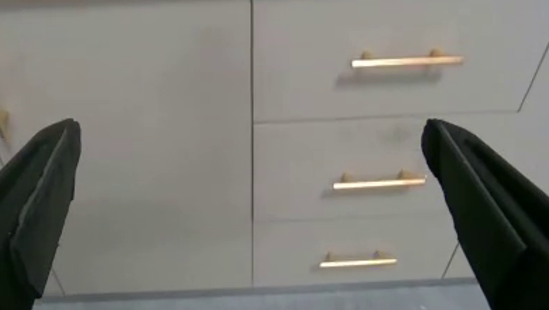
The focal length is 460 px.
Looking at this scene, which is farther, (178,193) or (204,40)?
(178,193)

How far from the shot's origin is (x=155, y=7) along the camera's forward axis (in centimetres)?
53.6

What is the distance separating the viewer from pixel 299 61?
2.026 ft

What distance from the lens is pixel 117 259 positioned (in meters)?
0.885

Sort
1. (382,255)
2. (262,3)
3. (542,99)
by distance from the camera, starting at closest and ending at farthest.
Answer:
(262,3)
(542,99)
(382,255)

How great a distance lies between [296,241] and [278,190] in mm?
154

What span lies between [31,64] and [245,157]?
337mm

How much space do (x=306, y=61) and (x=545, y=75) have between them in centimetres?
34.6

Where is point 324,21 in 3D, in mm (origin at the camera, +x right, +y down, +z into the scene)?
(61, -167, 583)

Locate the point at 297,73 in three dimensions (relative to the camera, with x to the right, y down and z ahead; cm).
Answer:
(3.0, -11.0, 63.1)

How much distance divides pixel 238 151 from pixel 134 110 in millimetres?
173

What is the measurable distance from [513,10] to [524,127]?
22.3 centimetres

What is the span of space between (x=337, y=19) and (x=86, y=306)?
0.840 meters

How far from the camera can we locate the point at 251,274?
96.3 cm

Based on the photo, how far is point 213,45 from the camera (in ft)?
1.916

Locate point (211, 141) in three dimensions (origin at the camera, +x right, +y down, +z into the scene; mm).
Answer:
(-97, -20, 697)

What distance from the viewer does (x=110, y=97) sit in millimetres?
619

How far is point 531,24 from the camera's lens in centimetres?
62.9

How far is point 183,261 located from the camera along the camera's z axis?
90.8cm

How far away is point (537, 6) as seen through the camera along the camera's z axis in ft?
2.000

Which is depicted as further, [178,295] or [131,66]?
[178,295]

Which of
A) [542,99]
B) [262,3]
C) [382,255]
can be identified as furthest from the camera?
[382,255]
